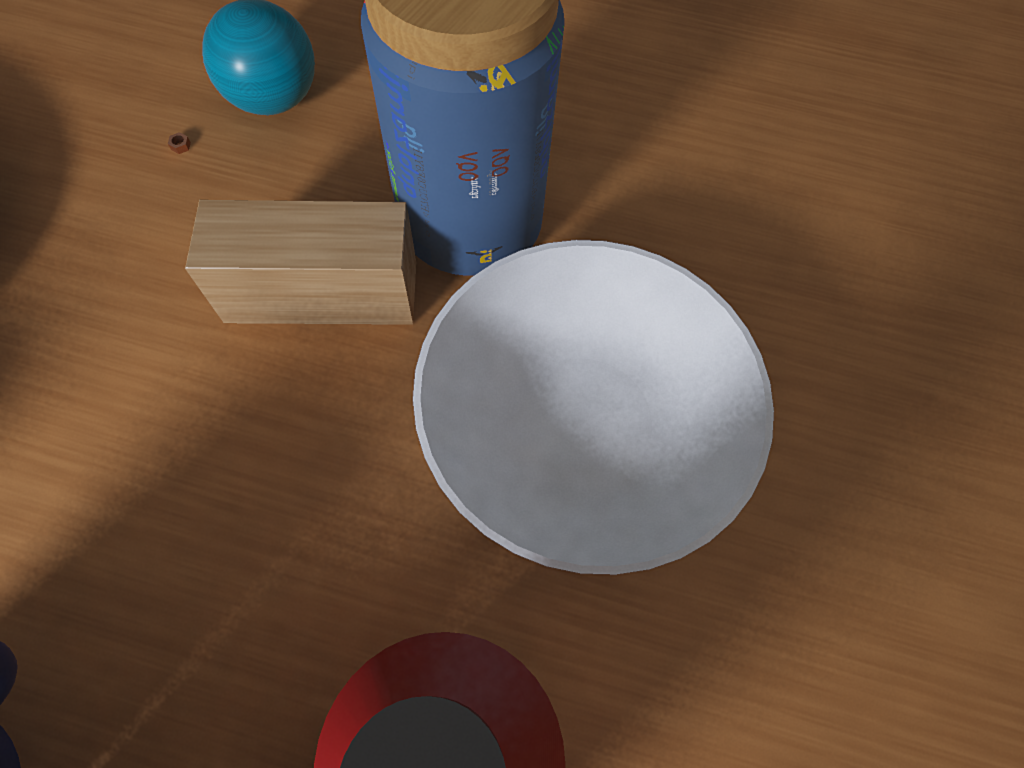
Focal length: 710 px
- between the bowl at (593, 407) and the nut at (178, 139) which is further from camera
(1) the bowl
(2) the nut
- (2) the nut
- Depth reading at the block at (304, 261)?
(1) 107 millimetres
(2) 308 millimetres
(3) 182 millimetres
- (2) 308 millimetres
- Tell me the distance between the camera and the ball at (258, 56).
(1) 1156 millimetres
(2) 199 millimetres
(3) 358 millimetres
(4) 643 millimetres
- (3) 358 millimetres
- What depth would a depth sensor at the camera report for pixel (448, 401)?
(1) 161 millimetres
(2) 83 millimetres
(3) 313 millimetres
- (3) 313 millimetres
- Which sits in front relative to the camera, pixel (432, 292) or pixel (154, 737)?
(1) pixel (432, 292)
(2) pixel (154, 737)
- (2) pixel (154, 737)
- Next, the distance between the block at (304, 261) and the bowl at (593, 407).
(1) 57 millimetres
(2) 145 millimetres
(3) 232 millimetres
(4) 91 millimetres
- (2) 145 millimetres
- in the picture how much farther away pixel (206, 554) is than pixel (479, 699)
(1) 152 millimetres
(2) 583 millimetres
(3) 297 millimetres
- (1) 152 millimetres
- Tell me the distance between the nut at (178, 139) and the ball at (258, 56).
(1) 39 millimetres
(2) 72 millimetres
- (2) 72 millimetres
